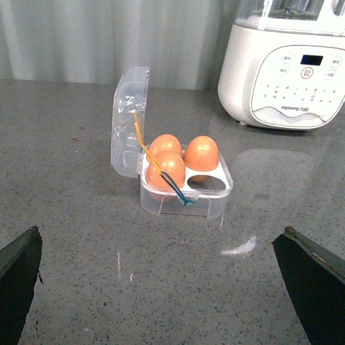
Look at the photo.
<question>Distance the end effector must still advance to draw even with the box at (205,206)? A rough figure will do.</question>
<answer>~17 cm.</answer>
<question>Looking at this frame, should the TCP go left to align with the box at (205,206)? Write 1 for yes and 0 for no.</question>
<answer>0</answer>
